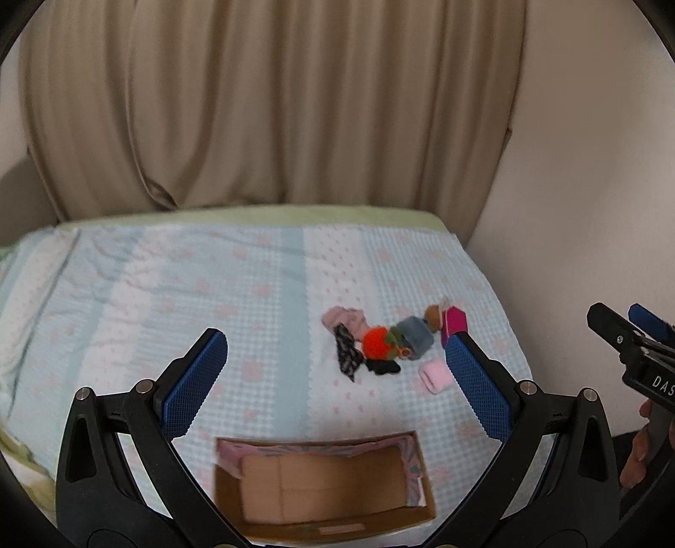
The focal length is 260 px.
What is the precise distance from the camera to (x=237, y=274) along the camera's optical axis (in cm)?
71.3

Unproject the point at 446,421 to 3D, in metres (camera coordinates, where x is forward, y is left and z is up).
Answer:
(0.438, -0.229, -0.335)

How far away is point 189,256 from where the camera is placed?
755 mm

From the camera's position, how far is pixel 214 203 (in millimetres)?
824

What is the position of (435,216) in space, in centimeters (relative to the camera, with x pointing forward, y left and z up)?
(101.9, -40.6, 19.2)

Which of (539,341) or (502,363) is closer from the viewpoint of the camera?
(502,363)

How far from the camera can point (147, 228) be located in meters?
0.851

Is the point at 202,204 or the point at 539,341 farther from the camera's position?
the point at 202,204

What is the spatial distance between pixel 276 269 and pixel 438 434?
60.1 centimetres

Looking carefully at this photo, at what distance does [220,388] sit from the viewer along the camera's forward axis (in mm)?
468

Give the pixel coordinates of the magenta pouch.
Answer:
(456, 318)

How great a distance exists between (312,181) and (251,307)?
472 mm

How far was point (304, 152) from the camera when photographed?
78.1 centimetres

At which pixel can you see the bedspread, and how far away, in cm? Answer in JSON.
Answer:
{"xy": [211, 295], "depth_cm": 64.8}

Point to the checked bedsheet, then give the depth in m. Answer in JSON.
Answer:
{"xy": [169, 287], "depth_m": 0.650}

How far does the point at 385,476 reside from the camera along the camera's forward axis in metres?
0.346

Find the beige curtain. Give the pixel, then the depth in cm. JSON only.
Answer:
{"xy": [270, 106], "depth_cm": 65.2}

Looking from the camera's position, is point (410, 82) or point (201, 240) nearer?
point (410, 82)

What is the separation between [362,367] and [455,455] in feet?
0.956

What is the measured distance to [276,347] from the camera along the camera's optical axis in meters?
0.561

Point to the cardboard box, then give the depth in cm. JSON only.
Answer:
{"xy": [325, 485], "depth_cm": 33.1}

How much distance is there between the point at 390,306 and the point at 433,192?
551 millimetres
